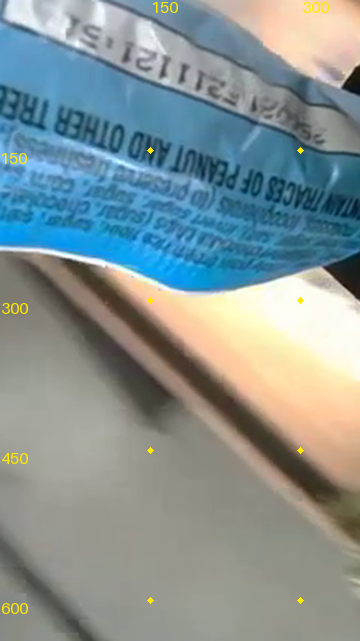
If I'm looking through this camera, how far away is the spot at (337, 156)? 6.2 centimetres.
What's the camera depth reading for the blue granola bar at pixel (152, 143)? 5.8 centimetres.
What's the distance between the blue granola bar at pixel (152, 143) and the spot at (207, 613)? 163.5 centimetres.
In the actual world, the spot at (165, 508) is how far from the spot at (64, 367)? 48.6 centimetres.
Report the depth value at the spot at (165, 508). 150.2 centimetres.
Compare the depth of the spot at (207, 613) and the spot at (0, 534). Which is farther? The spot at (0, 534).
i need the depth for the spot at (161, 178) 6.0 centimetres.
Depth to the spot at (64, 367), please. 159.6 centimetres.
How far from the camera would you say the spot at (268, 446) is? 48.2 centimetres.
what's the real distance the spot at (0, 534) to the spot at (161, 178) 191.9 centimetres.
